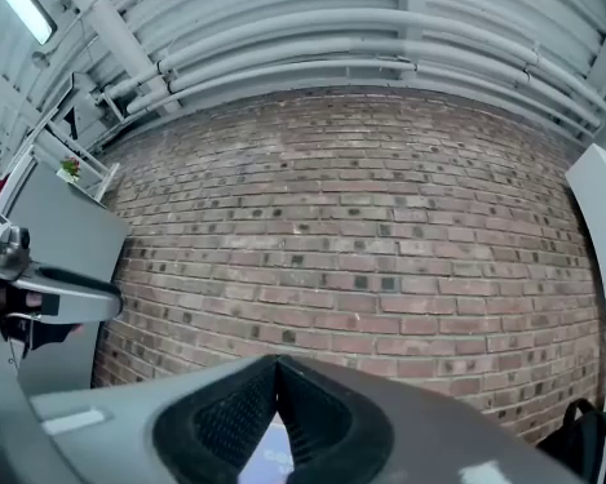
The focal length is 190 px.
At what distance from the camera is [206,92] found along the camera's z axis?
126.6cm

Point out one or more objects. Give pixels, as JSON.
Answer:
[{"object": "notebook", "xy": [268, 471]}]

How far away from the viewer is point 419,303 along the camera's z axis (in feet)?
1.710

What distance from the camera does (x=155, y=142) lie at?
1.125 metres

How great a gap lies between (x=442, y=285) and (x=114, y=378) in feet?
4.251

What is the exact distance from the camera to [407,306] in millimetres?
523

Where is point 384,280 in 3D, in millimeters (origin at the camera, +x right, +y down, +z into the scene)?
(244, 112, 562)

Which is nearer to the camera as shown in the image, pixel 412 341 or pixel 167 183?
pixel 412 341

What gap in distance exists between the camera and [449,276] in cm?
54.4

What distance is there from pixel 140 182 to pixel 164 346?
1004mm

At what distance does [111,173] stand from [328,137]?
4.565 ft

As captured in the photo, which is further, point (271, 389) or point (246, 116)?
point (246, 116)

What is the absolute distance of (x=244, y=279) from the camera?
610mm

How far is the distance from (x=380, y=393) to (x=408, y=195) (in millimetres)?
744

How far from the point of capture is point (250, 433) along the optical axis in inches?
2.52

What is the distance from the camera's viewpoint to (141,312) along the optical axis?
0.594 metres

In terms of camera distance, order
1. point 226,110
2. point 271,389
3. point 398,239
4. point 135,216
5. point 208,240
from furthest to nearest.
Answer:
point 226,110, point 135,216, point 208,240, point 398,239, point 271,389

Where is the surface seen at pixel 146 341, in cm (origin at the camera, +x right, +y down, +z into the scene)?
(-58.9, 37.4, 54.4)
